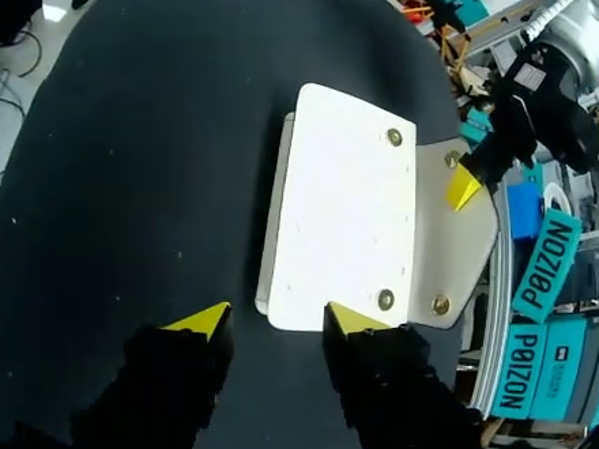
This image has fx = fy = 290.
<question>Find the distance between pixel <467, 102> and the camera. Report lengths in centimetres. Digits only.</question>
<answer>213.9</answer>
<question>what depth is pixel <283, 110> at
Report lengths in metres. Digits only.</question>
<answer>0.283</answer>
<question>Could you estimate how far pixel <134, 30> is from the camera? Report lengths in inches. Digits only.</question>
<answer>7.6</answer>
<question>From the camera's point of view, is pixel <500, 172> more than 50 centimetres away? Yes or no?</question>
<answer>no</answer>
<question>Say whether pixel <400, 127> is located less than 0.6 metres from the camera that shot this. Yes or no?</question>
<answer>yes</answer>
